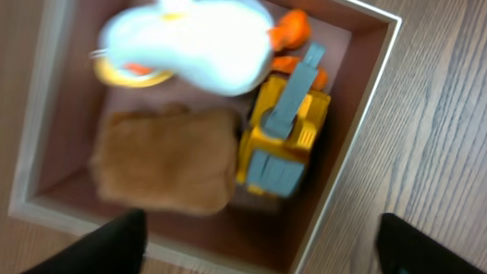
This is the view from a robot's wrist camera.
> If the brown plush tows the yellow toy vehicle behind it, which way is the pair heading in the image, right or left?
Left
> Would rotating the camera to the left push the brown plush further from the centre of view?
No
